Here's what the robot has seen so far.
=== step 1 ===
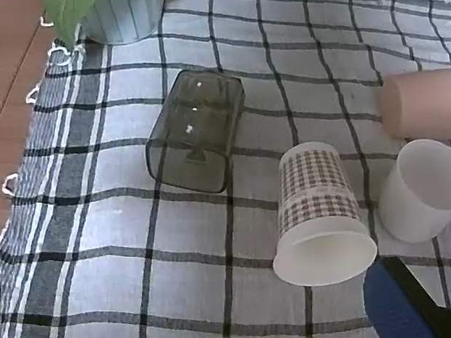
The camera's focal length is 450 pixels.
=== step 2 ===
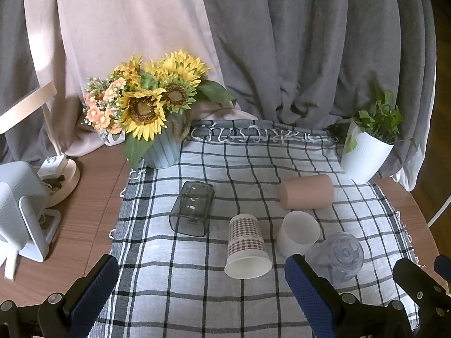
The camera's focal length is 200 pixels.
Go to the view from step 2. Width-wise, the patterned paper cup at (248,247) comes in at 2 in.
